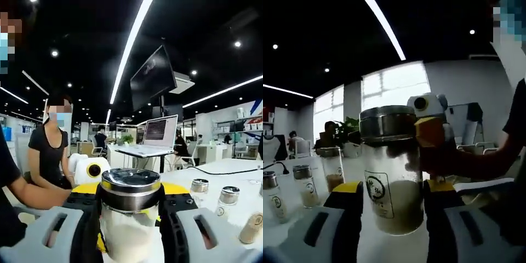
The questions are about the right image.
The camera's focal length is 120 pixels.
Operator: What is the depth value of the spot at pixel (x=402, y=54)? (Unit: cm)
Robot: I'd say 197.4 cm.
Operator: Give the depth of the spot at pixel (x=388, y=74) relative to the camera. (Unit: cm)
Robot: Approximately 270.5 cm.
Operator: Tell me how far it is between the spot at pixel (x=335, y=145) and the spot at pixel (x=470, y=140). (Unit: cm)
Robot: Just about 170.4 cm.
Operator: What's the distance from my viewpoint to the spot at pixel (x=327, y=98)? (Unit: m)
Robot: Estimated at 3.364 m.
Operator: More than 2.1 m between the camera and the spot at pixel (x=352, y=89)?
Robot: yes
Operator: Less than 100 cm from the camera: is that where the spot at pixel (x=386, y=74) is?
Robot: no
